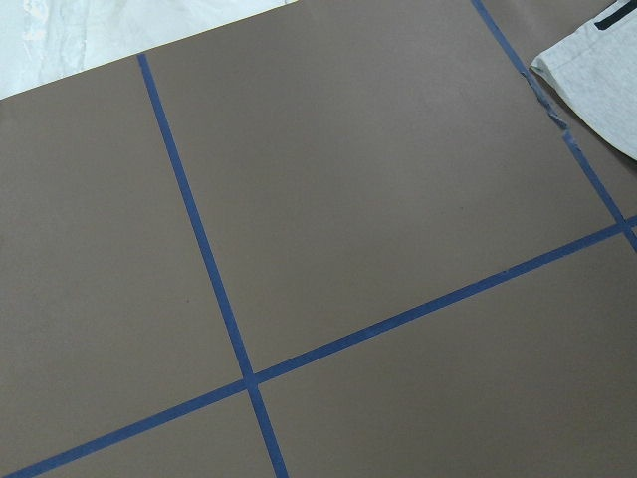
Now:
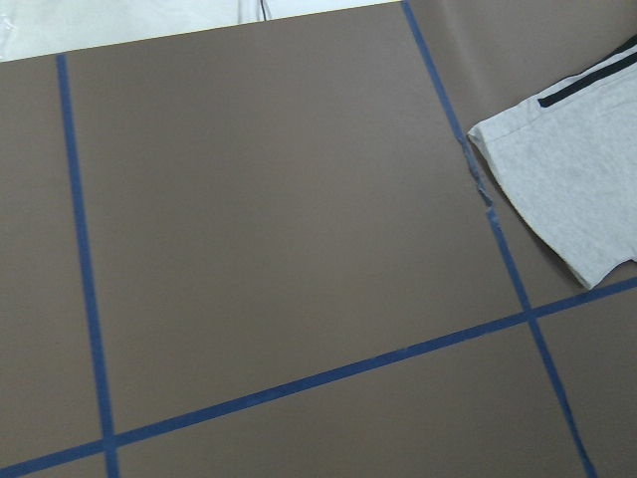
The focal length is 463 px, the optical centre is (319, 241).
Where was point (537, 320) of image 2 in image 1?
[632, 229]
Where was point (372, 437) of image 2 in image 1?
[489, 353]
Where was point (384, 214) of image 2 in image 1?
[464, 151]
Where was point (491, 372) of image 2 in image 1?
[594, 282]
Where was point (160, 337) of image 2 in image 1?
[278, 285]
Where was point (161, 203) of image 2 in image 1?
[257, 169]
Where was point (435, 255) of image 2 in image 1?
[520, 181]
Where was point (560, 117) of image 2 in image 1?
[620, 36]
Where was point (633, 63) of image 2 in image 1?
out of view
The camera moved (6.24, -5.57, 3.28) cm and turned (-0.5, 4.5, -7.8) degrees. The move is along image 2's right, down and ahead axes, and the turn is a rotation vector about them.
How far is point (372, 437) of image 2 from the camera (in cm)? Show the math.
In image 1: (489, 353)
Lens distortion: small
Without the rotation = (489, 353) rotated by (0.5, -4.5, 7.8) degrees = (433, 365)
Disparity in y = 365 - 437 = -72 px
Pixels from centre = 365 - 241 = 124 px
Depth = (focal length * move down - pixels from centre * move ahead) / disparity = (463 * (-5.57) - 124 * 3.28) / (-72) = (-2578.91 - 406.72) / (-72) = -2985.63 / (-72) = 41.5 cm
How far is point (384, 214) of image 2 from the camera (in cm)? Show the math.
In image 1: (464, 151)
Lens distortion: small
Without the rotation = (464, 151) rotated by (0.5, -4.5, 7.8) degrees = (436, 167)
Disparity in x = 436 - 384 = 52 px
Pixels from centre = 436 - 319 = 117 px
Depth = (focal length * move right - pixels from centre * move ahead) / disparity = (463 * 6.24 - 117 * 3.28) / 52 = (2889.12 - 383.76) / 52 = 2505.36 / 52 = 48.2 cm
